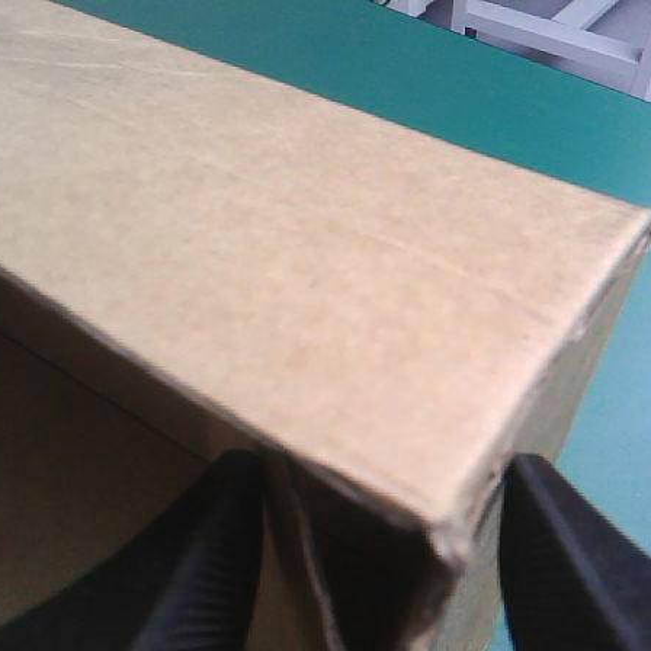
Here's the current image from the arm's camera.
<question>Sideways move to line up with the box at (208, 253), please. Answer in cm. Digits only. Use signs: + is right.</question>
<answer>-3.1</answer>
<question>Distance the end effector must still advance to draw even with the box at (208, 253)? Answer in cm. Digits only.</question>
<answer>2.0</answer>
